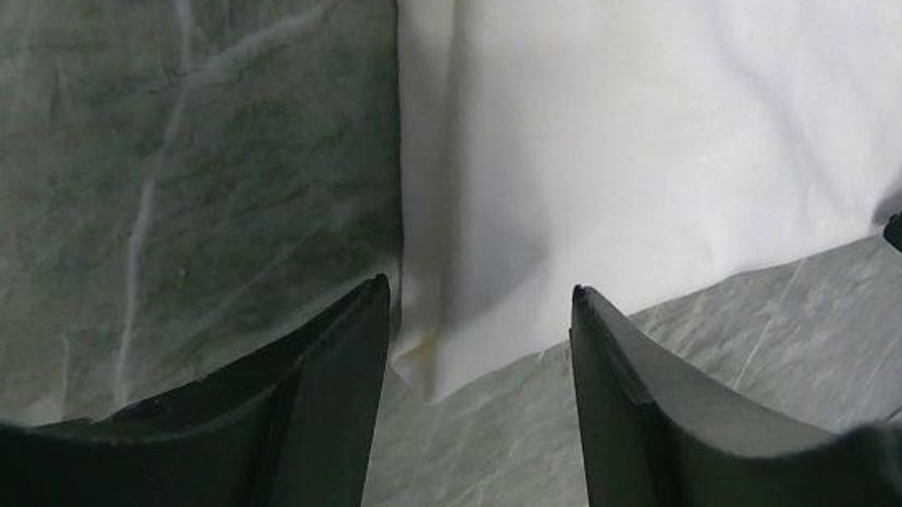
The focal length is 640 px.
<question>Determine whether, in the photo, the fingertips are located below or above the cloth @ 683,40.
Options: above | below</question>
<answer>below</answer>
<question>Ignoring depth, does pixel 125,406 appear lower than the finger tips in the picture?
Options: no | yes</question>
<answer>yes</answer>
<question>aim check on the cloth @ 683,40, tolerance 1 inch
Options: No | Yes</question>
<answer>No</answer>
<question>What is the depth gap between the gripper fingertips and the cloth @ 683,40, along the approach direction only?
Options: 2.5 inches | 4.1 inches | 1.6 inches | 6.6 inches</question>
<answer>2.5 inches</answer>
